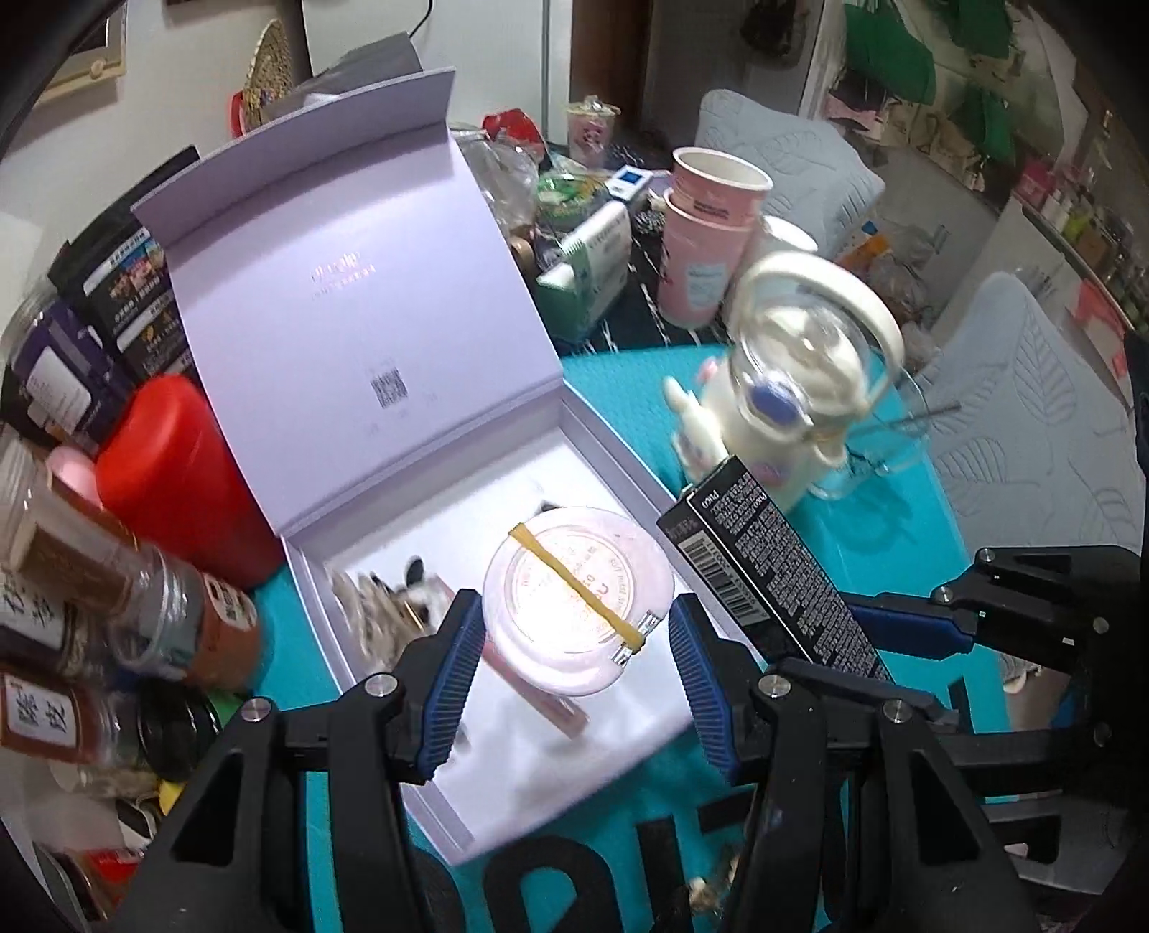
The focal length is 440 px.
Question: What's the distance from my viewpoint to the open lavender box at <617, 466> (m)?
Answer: 0.294m

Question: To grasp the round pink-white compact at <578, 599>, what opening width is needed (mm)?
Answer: 49mm

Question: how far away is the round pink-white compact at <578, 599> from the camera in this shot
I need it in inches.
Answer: 4.6in

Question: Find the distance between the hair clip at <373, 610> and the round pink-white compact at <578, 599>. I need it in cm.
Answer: 16.5cm

